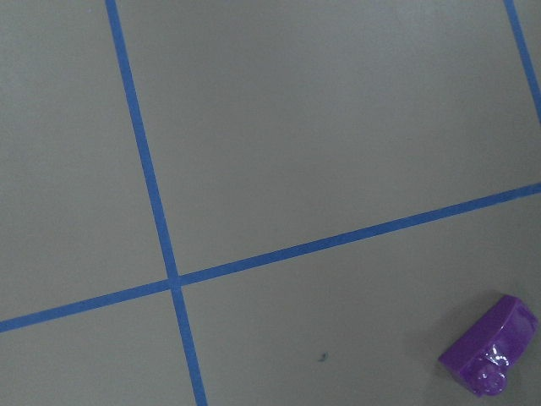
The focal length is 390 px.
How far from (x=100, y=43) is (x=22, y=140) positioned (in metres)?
0.119

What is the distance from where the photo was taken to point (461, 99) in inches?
15.74

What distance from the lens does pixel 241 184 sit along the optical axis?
381 millimetres

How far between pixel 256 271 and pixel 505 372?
234 millimetres

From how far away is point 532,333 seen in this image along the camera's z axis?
1.173 ft

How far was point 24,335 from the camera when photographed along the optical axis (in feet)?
1.181

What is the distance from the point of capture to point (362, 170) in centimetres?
38.9

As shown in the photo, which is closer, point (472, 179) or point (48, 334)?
point (48, 334)

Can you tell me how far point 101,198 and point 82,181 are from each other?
0.96 inches

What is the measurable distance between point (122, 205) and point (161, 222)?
3.9cm

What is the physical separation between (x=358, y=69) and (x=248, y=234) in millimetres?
199

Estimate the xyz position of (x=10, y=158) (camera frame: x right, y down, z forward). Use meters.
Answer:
(-0.246, -0.044, 0.370)

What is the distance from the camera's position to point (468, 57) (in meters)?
0.403

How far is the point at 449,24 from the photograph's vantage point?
1.329 feet

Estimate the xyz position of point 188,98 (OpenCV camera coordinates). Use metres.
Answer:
(-0.081, -0.104, 0.384)

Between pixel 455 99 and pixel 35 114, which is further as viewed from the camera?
pixel 455 99

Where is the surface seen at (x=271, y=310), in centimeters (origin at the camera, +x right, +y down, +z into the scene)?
(0.1, 10.0, 37.4)

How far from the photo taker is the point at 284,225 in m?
0.381

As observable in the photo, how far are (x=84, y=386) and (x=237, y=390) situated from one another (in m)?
0.140

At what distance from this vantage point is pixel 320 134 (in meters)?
0.389
